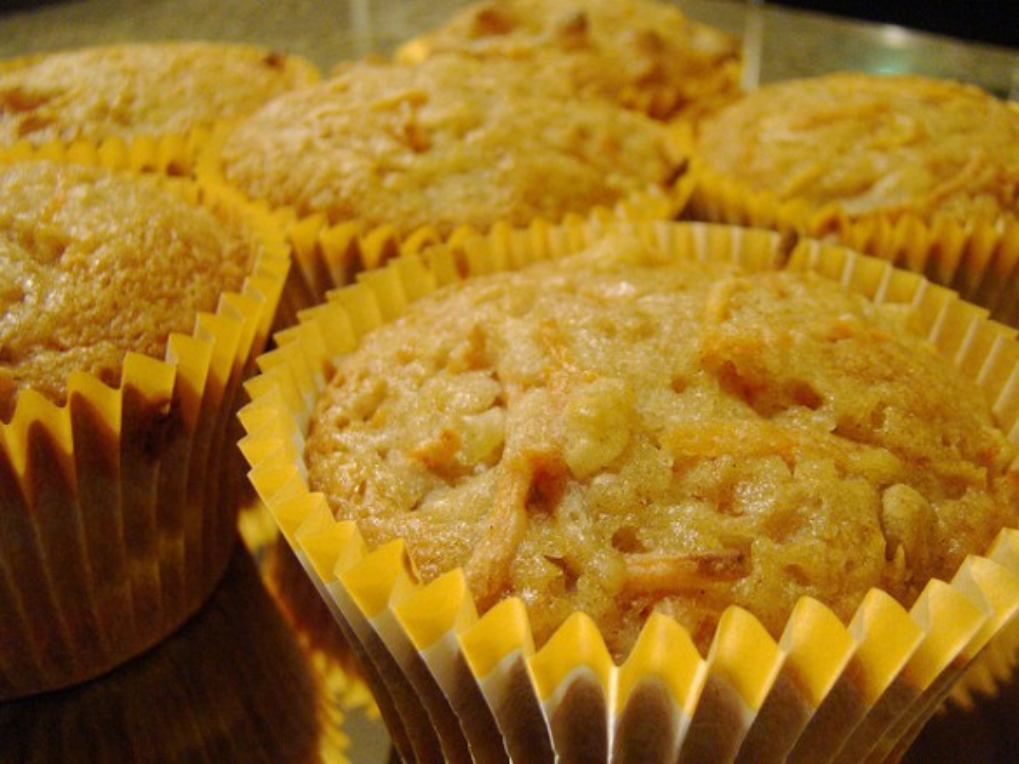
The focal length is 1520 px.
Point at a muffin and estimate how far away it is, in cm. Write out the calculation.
Location: (440, 157)
Opposite edges: (200, 167), (684, 147)
Apparent size = √((684 - 200)² + (167 - 147)²) = 484 px
True size ≈ 7.0 cm
Depth = focal length · true size / apparent size = 1520 · 7.0 / 484 = 22.0 cm
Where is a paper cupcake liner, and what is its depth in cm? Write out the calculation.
Location: (381, 242)
Opposite edges: (207, 187), (687, 201)
Apparent size = √((687 - 207)² + (201 - 187)²) = 480 px
True size ≈ 6.6 cm
Depth = focal length · true size / apparent size = 1520 · 6.6 / 480 = 20.9 cm
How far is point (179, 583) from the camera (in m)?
0.189
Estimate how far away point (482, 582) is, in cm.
15.3
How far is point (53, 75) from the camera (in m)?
0.244
